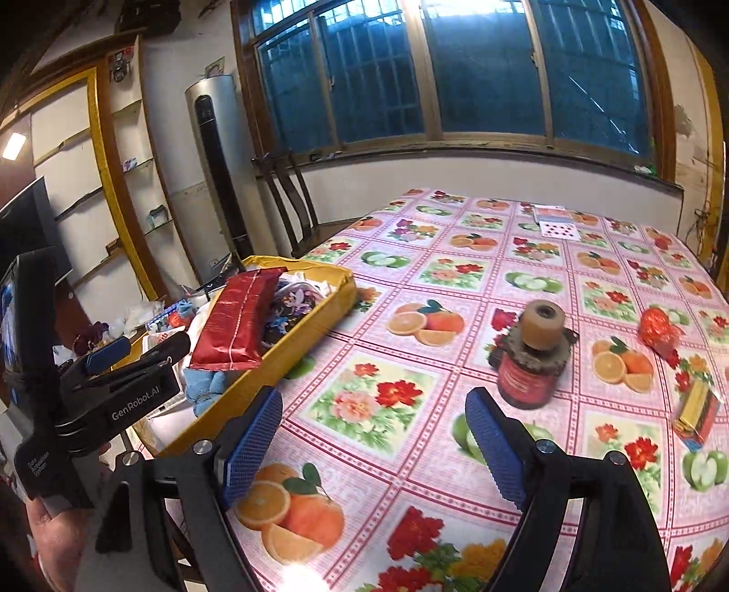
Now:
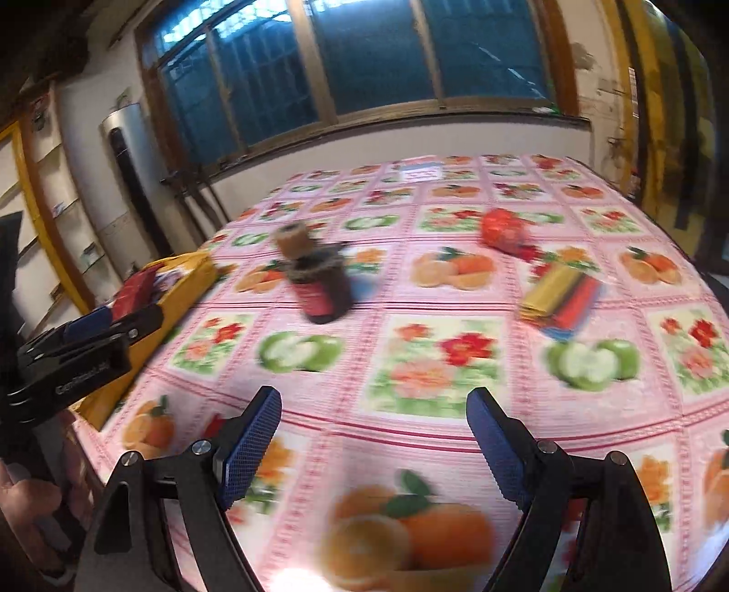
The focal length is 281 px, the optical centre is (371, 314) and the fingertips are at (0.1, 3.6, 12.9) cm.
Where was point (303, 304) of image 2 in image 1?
[514, 387]
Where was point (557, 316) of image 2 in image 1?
[698, 431]
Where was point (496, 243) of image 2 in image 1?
[653, 343]
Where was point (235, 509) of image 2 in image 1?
out of view
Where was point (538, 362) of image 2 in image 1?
[680, 467]
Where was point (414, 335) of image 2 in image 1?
[607, 436]
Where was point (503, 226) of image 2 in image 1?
[663, 330]
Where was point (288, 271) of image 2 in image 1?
[521, 355]
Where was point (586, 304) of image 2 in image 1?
[712, 420]
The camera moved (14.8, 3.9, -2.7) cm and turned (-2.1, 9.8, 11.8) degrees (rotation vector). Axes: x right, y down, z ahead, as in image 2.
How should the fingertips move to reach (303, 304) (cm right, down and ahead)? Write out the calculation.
Match in image 1: (514, 387)
Lens distortion: too large to triangulate
Estimated depth ~ 23.8 cm
Right of the camera = (x - centre x) * depth / focal length = (303 - 371) * 23.8 / 281 = -5.8 cm
Down from the camera = (y - centre y) * depth / focal length = (304 - 314) * 23.8 / 281 = -0.8 cm
Offset = (right, down, depth) - fingertips = (-5.8, -0.8, 23.8) - (0.1, 3.6, 12.9) = (-5.9, -4.4, 10.9) cm
Between the fingers? no
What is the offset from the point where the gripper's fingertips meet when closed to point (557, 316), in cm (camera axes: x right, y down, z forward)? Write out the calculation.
Match in image 1: (698, 431)
Lens distortion: too large to triangulate
Estimated depth ~ 16.6 cm
Right of the camera ~ 13.1 cm
Down from the camera ~ 0.1 cm
Offset = (right, down, depth) - fingertips = (13.1, 0.1, 16.6) - (0.1, 3.6, 12.9) = (13.0, -3.5, 3.7) cm
Between the fingers? no
